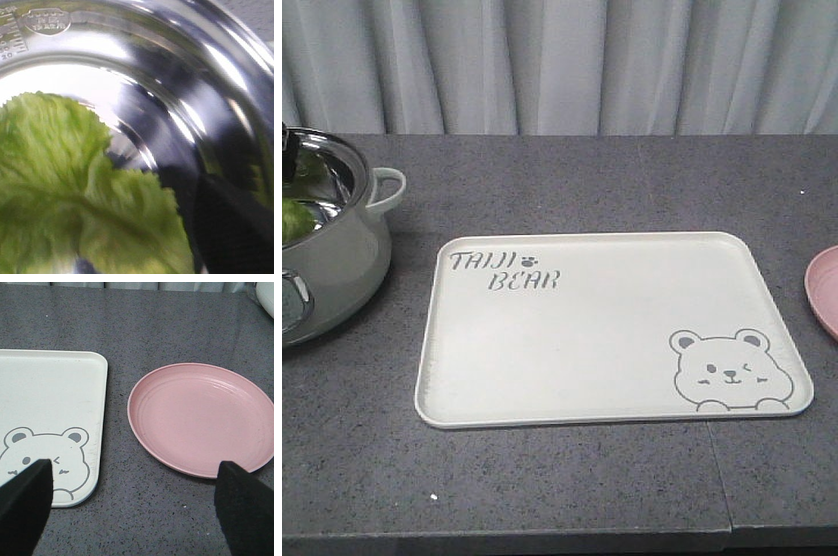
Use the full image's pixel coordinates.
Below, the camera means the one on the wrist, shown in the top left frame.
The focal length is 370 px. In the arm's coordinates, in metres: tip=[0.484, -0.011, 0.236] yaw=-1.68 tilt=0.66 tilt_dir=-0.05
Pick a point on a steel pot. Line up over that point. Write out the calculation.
Steel pot: at (151, 29)
Spot straight below the gripper: (87, 208)
Error right in the picture: about 0.035 m
Error up in the picture: about 0.093 m
Picture right, in the arm's axes = (cos(yaw), sin(yaw)) = (cos(-1.68), sin(-1.68)) = (-0.109, -0.994)
Picture up, in the arm's axes = (-sin(yaw), cos(yaw)) = (0.994, -0.109)
Move = error right * picture right + error up * picture up = 0.035 * (-0.109, -0.994) + 0.093 * (0.994, -0.109) = (0.089, -0.045) m
New position = tip + move = (0.484, -0.011) + (0.089, -0.045) = (0.573, -0.056) m
Length of the move = sqrt(0.089^2 + (-0.045)^2) = 0.100 m
Lined up before the move (within 0.02 m)? 0.100 >= 0.02, so no
